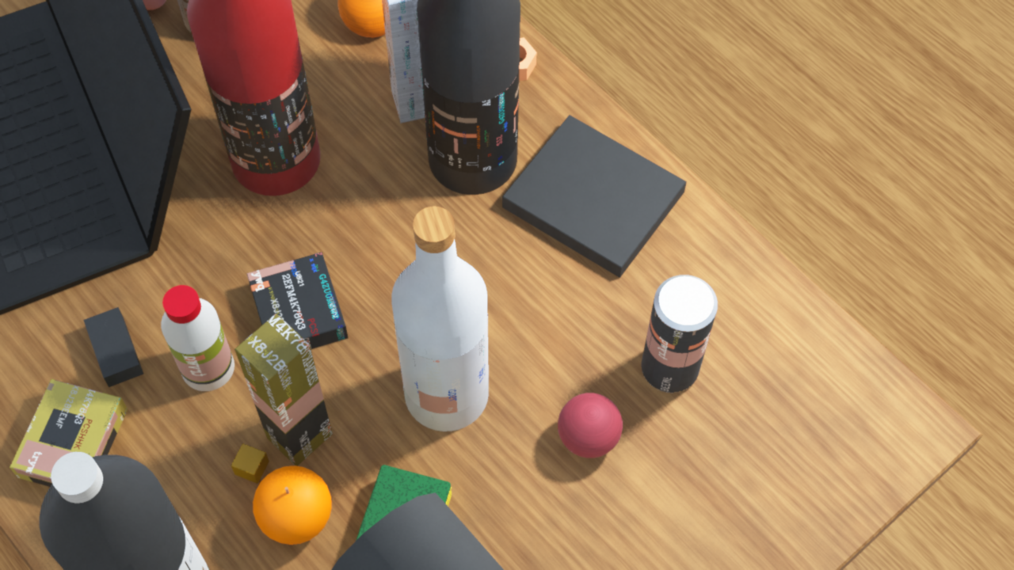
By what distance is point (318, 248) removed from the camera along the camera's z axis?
1.41m

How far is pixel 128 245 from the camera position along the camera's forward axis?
139.8cm

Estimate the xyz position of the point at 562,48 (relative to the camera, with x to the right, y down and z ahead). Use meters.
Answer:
(0.096, -0.404, 2.538)

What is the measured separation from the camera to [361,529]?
1252mm

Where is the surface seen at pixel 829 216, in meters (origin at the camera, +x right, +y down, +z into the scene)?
(0.519, -0.110, 2.383)

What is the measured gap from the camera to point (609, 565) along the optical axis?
1267mm

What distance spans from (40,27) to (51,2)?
0.03 metres

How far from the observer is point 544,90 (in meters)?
1.50

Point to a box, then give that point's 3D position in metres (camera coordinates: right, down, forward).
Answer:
[594, 195], at (0.084, -0.085, 1.416)

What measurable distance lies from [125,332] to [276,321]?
9.55 inches

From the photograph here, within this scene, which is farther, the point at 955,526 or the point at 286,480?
the point at 955,526

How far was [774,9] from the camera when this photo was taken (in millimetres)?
2580

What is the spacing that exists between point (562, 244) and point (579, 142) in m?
0.10

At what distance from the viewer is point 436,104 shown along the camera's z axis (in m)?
1.33

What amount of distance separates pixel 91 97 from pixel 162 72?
22.2 centimetres

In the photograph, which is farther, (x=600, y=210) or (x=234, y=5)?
(x=600, y=210)

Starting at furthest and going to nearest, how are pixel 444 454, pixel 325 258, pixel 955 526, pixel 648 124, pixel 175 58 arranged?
pixel 648 124, pixel 955 526, pixel 175 58, pixel 325 258, pixel 444 454

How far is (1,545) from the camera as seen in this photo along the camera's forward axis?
6.955ft
